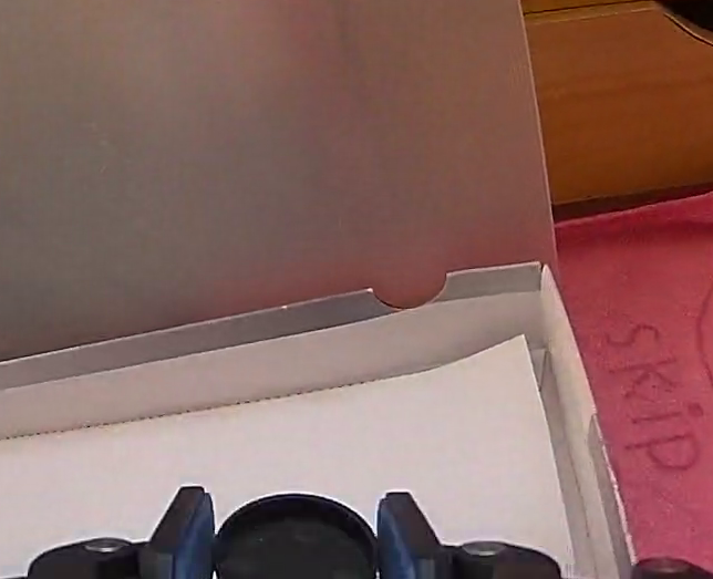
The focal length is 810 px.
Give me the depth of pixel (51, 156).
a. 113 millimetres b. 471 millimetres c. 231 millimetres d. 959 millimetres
c
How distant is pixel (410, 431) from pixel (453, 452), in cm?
1.4 centimetres
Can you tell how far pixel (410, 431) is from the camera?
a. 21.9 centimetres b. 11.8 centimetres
a
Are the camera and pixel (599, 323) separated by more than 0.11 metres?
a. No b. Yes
b
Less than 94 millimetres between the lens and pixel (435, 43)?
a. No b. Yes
a
